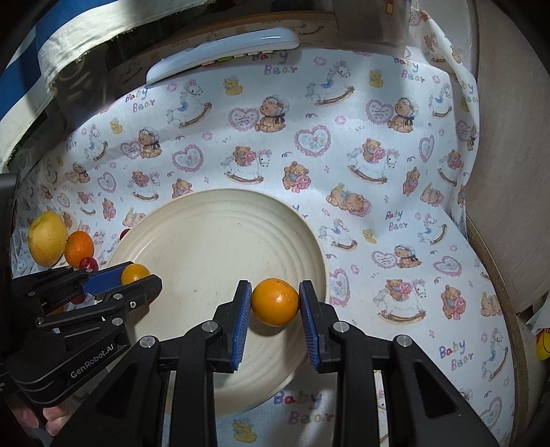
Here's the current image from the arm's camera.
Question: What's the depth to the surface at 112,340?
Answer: 7.1 centimeters

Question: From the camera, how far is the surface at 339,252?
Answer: 17.4 centimeters

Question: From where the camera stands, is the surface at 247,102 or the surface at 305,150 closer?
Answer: the surface at 247,102

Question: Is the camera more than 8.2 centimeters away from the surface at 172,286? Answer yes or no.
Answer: yes

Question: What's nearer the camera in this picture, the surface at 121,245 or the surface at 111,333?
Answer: the surface at 111,333

